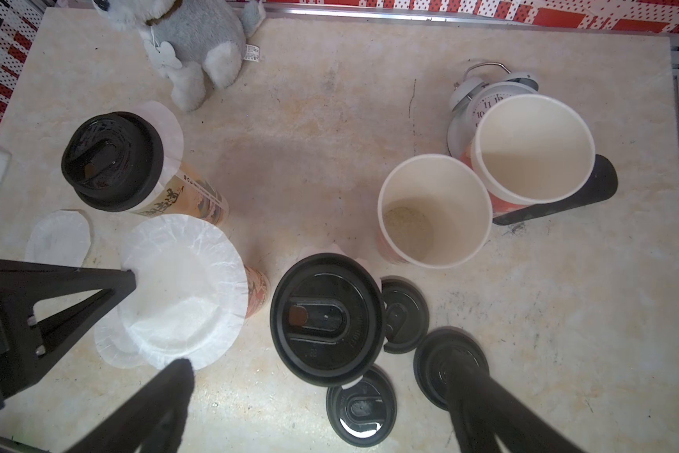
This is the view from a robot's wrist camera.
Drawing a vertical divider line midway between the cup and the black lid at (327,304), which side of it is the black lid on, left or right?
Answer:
left
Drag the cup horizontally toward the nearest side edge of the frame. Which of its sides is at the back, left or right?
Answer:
left
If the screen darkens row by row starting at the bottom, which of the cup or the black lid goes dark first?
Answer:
the black lid
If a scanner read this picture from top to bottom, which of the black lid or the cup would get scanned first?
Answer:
the cup
